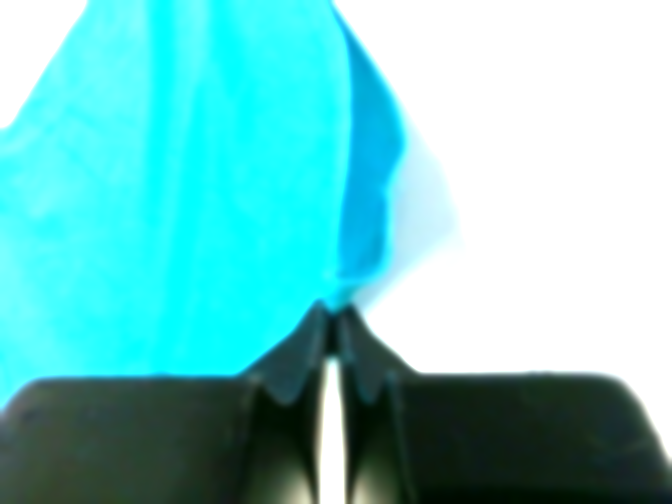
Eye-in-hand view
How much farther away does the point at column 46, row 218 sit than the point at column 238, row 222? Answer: approximately 11.1 cm
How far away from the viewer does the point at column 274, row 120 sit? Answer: approximately 27.9 cm
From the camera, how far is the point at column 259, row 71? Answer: approximately 28.7 cm
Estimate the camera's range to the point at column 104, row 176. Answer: approximately 36.4 cm
